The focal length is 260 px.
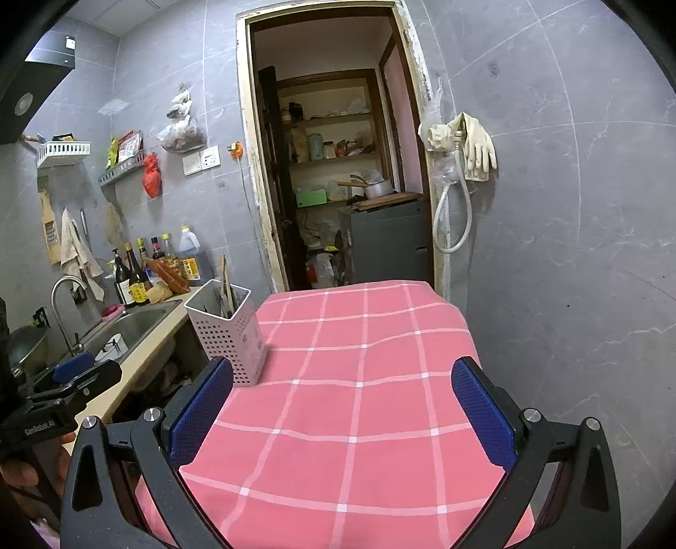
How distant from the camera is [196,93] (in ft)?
2.468

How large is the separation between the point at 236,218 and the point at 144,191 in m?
0.511

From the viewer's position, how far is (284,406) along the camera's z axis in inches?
13.87

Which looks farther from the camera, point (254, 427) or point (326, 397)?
point (326, 397)

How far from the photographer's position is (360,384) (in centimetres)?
38.6

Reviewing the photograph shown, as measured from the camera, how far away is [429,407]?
0.312 metres

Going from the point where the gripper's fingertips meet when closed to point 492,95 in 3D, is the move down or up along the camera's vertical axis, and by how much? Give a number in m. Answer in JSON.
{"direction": "up", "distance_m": 0.643}

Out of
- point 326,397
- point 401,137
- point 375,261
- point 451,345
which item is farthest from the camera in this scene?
point 401,137

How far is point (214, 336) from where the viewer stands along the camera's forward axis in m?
0.371

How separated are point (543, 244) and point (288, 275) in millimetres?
1017

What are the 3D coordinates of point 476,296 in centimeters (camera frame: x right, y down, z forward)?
(59.4, 5.3, 102.3)

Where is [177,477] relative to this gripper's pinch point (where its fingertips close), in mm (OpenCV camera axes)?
(-43, 13, -87)

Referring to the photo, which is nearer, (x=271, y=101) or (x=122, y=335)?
(x=122, y=335)

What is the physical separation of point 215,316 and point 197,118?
957mm

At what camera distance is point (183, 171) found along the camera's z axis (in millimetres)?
880

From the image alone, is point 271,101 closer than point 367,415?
No

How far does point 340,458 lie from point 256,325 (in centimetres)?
29.1

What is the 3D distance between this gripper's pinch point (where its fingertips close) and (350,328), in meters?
0.427

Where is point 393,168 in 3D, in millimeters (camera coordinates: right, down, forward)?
(450, -978, 2016)

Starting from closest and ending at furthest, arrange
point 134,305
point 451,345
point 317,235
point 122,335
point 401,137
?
point 451,345 → point 122,335 → point 134,305 → point 401,137 → point 317,235

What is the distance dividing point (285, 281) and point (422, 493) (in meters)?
1.026

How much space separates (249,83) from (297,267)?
131.0 cm

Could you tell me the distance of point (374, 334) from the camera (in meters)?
0.514

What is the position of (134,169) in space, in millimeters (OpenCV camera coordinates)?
(-921, -517, 804)

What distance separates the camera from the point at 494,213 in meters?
0.783

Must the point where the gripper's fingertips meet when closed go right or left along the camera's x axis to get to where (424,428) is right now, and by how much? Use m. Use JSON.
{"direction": "right", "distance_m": 0.105}

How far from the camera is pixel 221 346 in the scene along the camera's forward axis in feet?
1.248
